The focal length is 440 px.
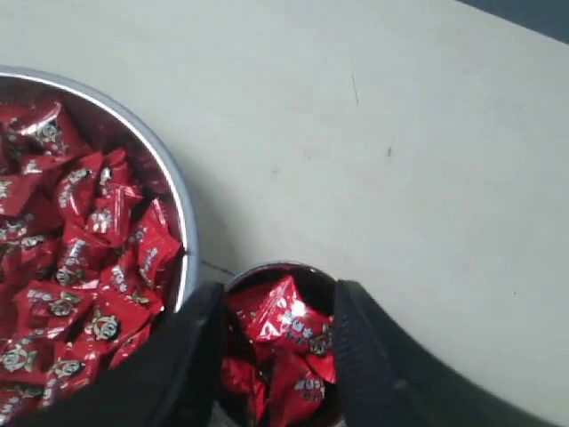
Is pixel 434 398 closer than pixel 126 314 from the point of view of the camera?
Yes

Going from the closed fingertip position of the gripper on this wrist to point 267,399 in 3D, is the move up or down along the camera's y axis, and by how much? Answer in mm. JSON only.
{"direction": "down", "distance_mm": 43}

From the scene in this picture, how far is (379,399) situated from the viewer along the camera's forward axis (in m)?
0.07

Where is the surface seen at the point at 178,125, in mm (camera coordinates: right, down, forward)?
(-70, -46, 294)

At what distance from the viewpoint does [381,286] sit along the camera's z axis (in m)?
0.27

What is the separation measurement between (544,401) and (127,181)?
0.27 metres

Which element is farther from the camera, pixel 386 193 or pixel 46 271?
pixel 386 193

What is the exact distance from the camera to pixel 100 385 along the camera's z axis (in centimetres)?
6.9

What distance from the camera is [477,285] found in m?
0.27

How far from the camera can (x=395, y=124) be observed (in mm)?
317

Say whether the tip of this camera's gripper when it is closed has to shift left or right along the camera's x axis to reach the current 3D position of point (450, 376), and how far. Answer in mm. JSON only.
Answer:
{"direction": "right", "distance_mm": 29}

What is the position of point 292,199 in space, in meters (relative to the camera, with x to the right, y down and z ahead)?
(0.006, 0.003, 0.282)

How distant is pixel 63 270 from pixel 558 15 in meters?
0.43

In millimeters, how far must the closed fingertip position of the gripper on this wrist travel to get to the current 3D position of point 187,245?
109

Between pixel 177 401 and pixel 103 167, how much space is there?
0.21m

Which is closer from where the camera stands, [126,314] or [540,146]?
[126,314]

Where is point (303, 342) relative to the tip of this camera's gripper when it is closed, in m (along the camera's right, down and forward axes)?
(0.008, 0.024, 0.045)

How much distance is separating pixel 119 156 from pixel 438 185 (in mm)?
206

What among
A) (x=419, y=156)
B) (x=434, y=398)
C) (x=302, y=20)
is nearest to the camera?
(x=434, y=398)

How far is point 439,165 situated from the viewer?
307 millimetres

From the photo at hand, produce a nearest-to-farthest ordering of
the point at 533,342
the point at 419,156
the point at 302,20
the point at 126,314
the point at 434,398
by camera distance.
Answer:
the point at 434,398 → the point at 126,314 → the point at 533,342 → the point at 419,156 → the point at 302,20

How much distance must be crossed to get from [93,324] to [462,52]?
1.078 ft

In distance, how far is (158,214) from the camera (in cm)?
24.2

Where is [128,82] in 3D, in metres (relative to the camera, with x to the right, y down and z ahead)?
(-0.106, -0.077, 0.303)

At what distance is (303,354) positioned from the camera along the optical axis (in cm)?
16.8

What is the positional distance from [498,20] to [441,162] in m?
0.16

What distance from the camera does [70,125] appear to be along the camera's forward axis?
0.848ft
